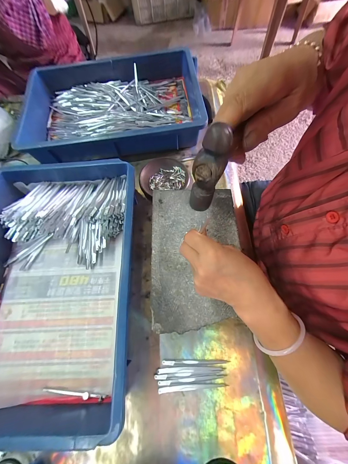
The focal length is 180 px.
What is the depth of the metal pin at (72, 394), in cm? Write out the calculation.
Edges: (42, 389), (109, 398)
Real span parallel to the image plane ≈ 10.4 cm
Apparent span = √((109 − 42)² + (398 − 389)²) = 68 px
Depth = focal length × real span / apparent span = 180 × 10.4 / 68 = 27.5 cm
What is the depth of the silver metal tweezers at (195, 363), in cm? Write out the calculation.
Edges: (161, 362), (228, 362)
Real span parallel to the image plane ≈ 11.0 cm
Apparent span = 228 − 161 = 67 px
Depth = focal length × real span / apparent span = 180 × 11.0 / 67 = 29.6 cm
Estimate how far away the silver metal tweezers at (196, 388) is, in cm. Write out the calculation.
Edges: (158, 391), (226, 384)
Real span parallel to the image plane ≈ 10.7 cm
Apparent span = √((226 − 158)² + (391 − 384)²) = 68 px
Depth = focal length × real span / apparent span = 180 × 10.7 / 68 = 28.3 cm
